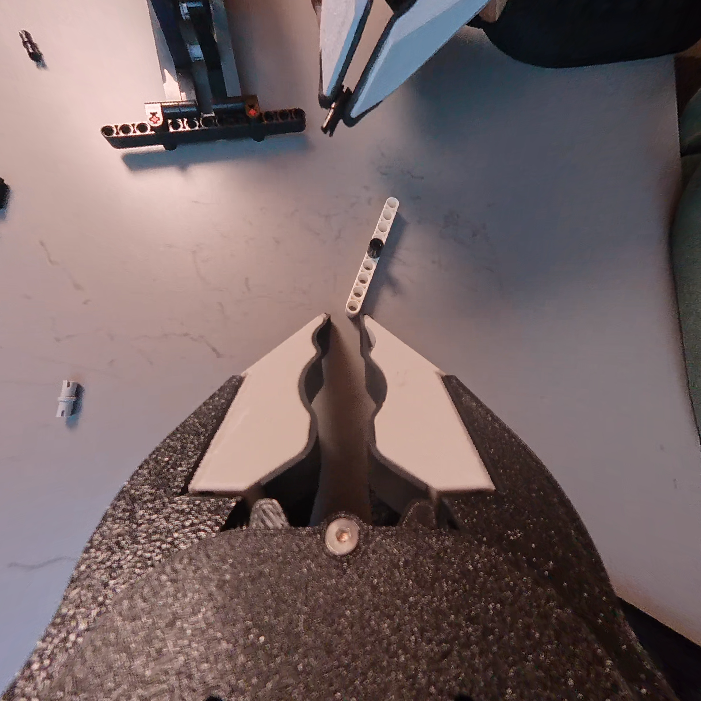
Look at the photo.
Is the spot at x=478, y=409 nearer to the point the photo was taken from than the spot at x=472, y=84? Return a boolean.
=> True
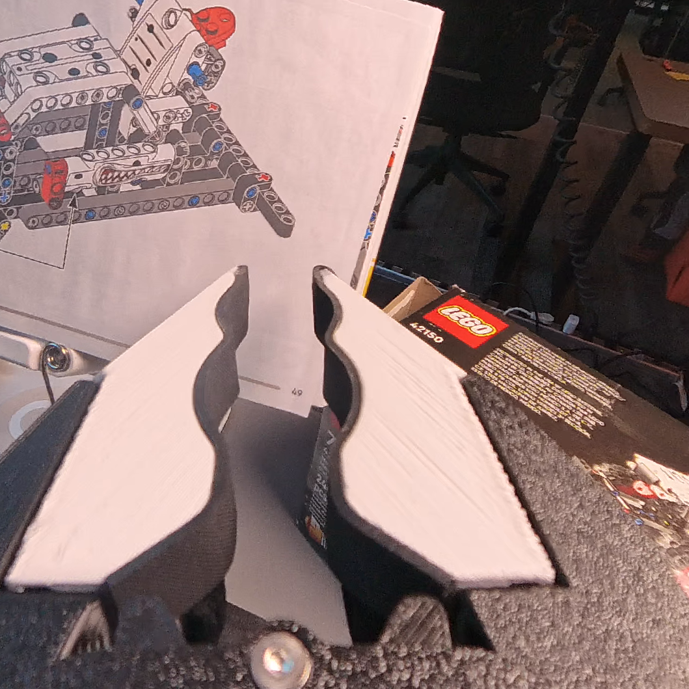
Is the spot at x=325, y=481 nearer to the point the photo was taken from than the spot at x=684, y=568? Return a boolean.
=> False
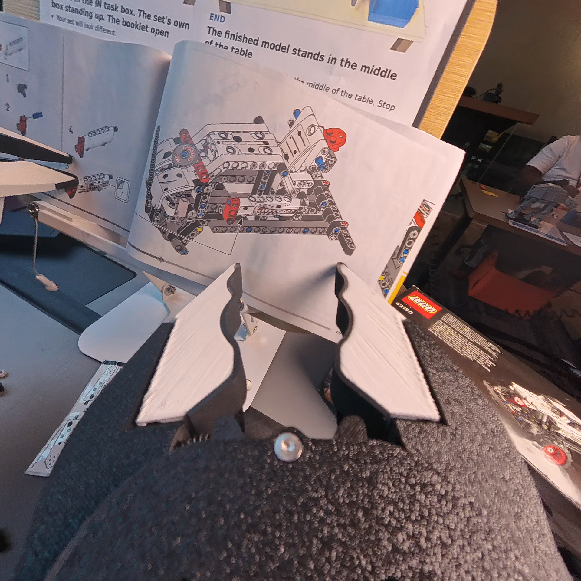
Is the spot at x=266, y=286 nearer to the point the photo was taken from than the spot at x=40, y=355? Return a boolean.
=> True
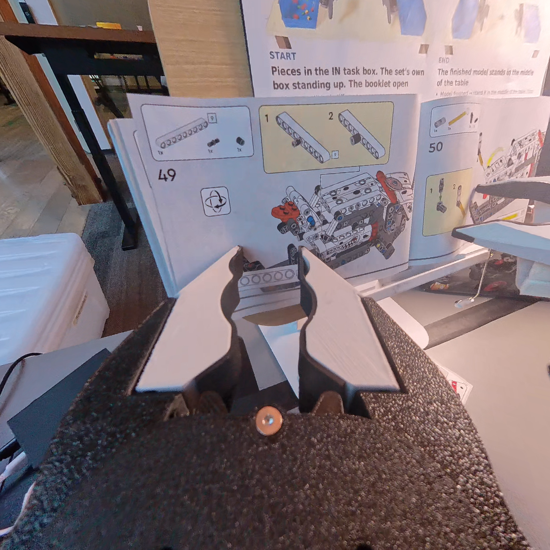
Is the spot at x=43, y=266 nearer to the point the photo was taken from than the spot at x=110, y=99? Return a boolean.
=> True
